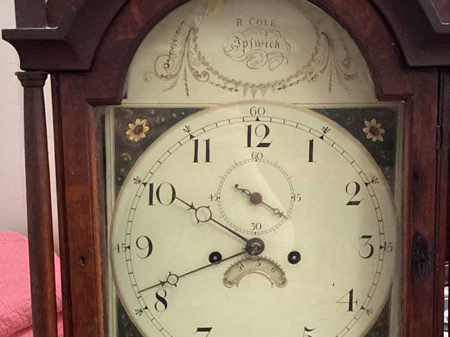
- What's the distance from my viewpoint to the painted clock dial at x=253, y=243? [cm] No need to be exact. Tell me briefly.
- Somewhere near 103 cm.
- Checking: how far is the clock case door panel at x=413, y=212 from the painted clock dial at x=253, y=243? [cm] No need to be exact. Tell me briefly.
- Straight line: 18 cm.
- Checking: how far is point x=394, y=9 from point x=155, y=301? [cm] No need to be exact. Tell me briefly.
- I'd say 40 cm.
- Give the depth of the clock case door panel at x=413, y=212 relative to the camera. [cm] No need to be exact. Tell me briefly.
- 101 cm.
